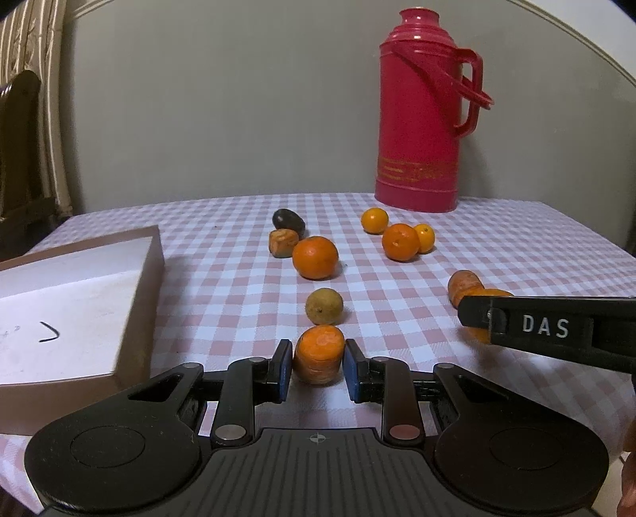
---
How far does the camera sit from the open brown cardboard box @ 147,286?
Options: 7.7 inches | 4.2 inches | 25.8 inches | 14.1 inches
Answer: 7.7 inches
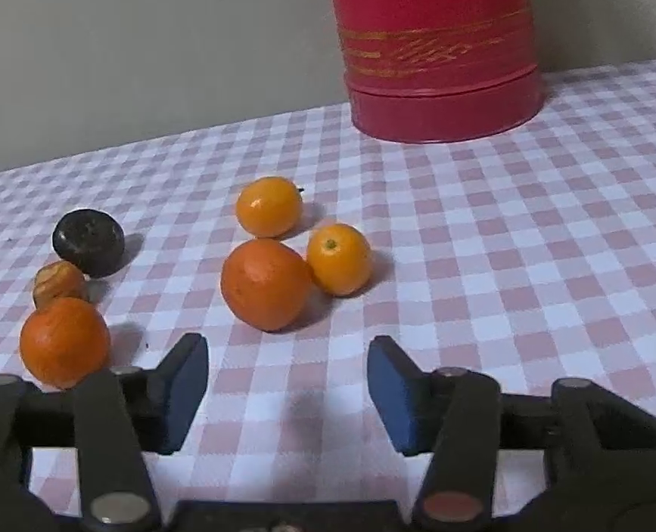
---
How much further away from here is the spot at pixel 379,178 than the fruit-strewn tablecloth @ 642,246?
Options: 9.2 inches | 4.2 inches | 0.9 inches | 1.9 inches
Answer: 4.2 inches
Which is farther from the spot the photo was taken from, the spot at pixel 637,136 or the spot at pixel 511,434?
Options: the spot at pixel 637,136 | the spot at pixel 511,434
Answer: the spot at pixel 637,136
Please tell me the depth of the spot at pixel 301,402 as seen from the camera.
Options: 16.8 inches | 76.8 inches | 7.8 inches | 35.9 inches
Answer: 7.8 inches
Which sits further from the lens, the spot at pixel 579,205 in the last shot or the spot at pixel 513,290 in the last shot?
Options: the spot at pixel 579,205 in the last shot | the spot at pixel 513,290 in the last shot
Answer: the spot at pixel 579,205 in the last shot
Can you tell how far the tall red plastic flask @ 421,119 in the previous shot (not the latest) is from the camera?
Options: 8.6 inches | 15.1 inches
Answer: 15.1 inches
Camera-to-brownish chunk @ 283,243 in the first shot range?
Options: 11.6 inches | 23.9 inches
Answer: 11.6 inches
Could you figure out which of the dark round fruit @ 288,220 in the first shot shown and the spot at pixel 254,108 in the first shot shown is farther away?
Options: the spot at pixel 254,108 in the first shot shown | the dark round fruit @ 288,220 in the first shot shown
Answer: the spot at pixel 254,108 in the first shot shown
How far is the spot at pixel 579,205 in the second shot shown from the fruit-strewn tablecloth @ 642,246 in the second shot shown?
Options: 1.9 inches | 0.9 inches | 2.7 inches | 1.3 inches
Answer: 1.9 inches
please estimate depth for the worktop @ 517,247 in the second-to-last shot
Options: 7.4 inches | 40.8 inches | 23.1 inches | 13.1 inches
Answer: 13.1 inches
